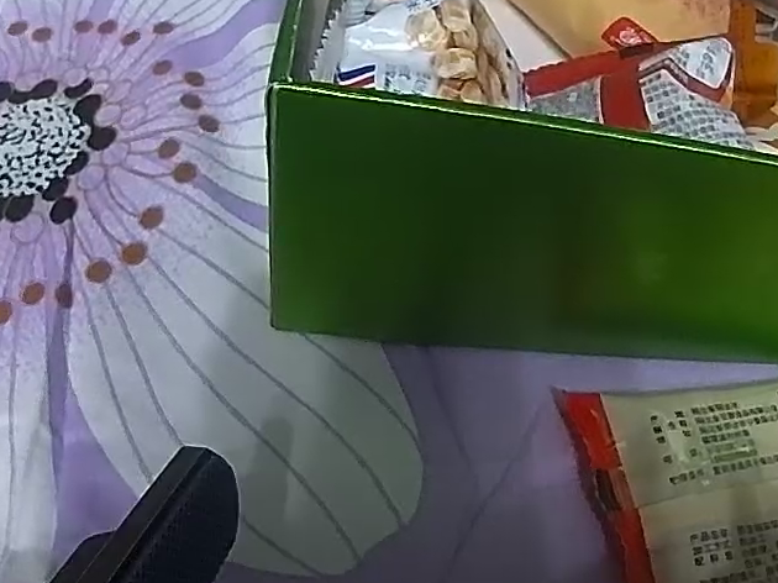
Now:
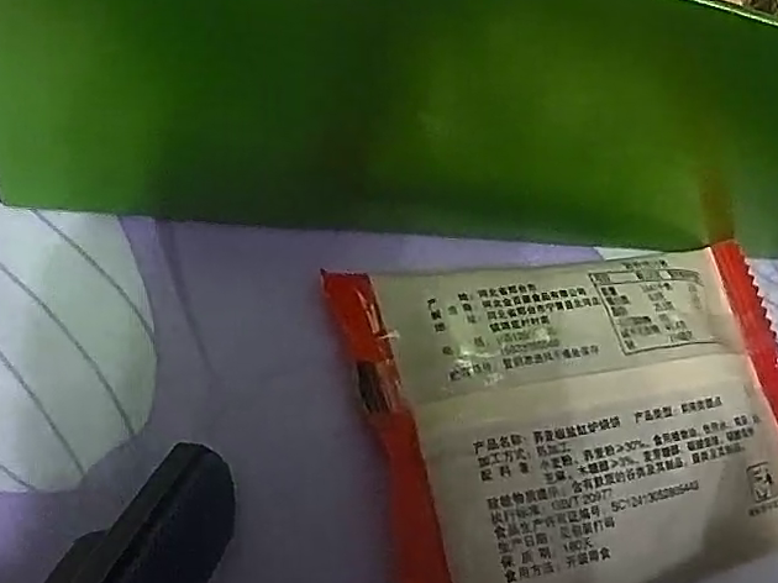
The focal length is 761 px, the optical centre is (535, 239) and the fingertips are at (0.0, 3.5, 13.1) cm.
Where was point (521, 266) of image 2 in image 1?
[723, 385]
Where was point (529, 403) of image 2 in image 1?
[733, 502]
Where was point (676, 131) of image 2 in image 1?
out of view
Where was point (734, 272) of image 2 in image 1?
out of view
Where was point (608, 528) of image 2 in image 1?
out of view
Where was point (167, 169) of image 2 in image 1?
[423, 305]
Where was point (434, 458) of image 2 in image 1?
[657, 549]
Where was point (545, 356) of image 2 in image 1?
[746, 463]
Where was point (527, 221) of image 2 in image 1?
[720, 342]
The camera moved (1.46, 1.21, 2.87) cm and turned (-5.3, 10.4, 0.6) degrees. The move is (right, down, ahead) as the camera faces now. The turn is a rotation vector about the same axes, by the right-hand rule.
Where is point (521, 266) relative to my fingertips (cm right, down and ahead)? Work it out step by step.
Match in image 1: (723, 385)
Lens distortion: too large to triangulate
Estimated depth ≈ 14.8 cm
Right of the camera = (x − centre x) × depth / focal length = (521 − 535) × 14.8 / 761 = -0.3 cm
Down from the camera = (y − centre y) × depth / focal length = (266 − 239) × 14.8 / 761 = 0.5 cm
From the fingertips = (right, down, depth) − fingertips = (-0.3, 0.5, 14.8) − (0.0, 3.5, 13.1) = (-0.3, -3.0, 1.7) cm
Would the fingertips close on that exact spot? no
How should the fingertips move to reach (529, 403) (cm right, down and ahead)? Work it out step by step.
Match in image 1: (733, 502)
Lens distortion: too large to triangulate
Estimated depth ≈ 12.7 cm
Right of the camera = (x − centre x) × depth / focal length = (529 − 535) × 12.7 / 761 = -0.1 cm
Down from the camera = (y − centre y) × depth / focal length = (403 − 239) × 12.7 / 761 = 2.7 cm
From the fingertips = (right, down, depth) − fingertips = (-0.1, 2.7, 12.7) − (0.0, 3.5, 13.1) = (-0.1, -0.8, -0.4) cm
Would the fingertips close on that exact spot? yes
